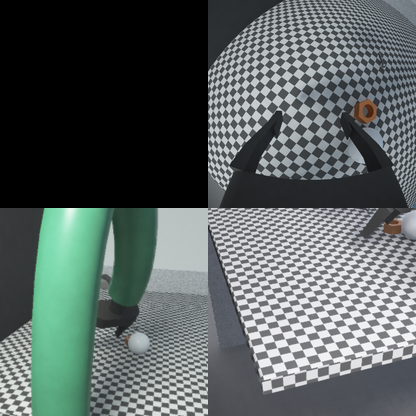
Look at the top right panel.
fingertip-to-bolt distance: 8.2 inches.
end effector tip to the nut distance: 4.7 inches.
